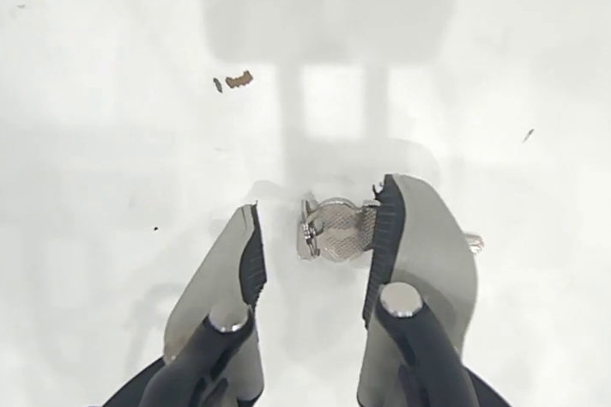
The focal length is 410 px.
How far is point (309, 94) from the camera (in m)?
0.125
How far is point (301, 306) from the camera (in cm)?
15.9
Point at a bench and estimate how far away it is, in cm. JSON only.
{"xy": [559, 32], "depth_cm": 11.2}
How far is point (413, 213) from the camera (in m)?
0.103
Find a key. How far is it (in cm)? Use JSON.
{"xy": [339, 235], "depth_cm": 14.0}
